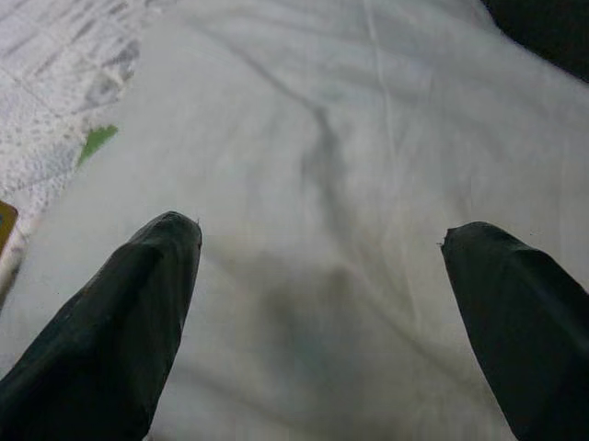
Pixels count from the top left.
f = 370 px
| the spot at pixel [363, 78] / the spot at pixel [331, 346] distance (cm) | 11.7 |
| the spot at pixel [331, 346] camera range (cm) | 12.1 |
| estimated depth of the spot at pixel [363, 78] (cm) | 16.9 |
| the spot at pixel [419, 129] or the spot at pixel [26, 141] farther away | spot at pixel [26, 141] |
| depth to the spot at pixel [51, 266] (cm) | 15.9 |
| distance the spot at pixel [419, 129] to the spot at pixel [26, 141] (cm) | 42.6 |
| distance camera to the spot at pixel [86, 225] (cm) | 16.2 |
